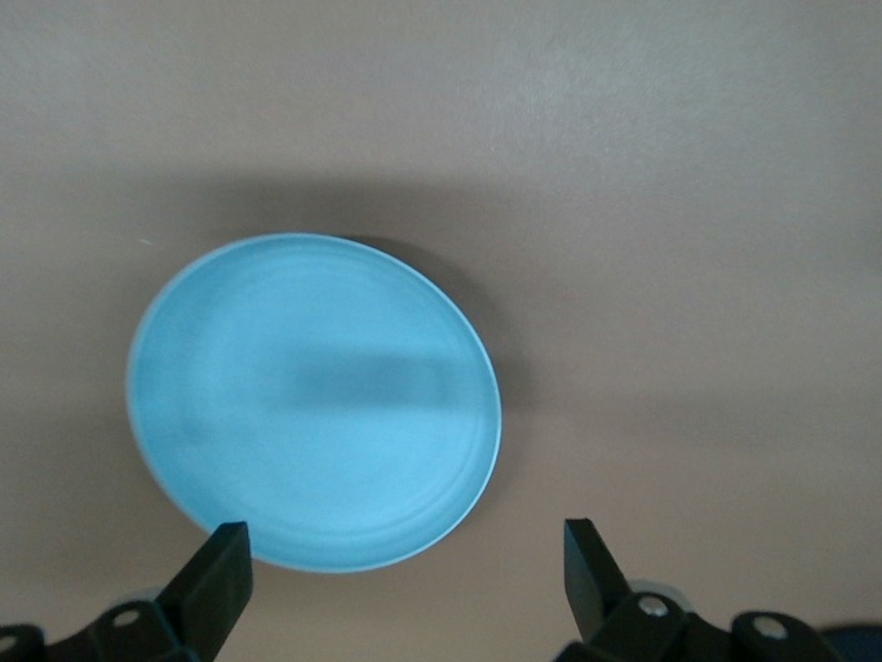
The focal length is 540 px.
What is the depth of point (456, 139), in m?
0.262
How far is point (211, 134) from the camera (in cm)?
26.8
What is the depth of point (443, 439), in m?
0.308
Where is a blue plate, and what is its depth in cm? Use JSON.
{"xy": [313, 393], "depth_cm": 30.8}
